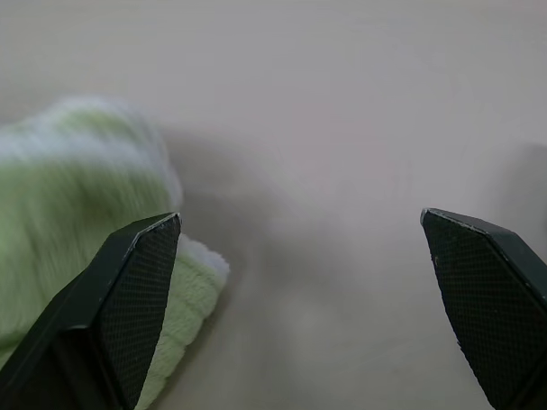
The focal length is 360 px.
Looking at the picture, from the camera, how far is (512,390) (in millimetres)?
67

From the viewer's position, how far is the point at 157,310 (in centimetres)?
8.3

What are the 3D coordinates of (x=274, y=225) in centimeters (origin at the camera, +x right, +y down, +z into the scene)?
(0.0, 1.0, 17.5)

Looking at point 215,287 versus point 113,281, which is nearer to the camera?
point 113,281

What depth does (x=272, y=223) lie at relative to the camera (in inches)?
6.93

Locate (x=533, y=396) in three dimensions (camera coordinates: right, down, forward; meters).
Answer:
(0.046, 0.034, 0.063)

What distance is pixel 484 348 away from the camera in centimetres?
7.5

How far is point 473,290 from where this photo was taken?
7.9 cm

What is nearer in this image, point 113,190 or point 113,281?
point 113,281

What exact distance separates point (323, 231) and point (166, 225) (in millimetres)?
93

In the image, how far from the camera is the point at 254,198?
0.188 meters

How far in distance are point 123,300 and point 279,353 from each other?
3.05 inches

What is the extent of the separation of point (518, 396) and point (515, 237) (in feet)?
0.101

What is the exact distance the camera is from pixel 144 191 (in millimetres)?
108

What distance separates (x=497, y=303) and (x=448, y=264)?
0.020 metres

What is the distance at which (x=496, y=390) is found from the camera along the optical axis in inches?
2.77

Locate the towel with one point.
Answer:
(65,185)

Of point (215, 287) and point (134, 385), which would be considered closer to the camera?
point (134, 385)
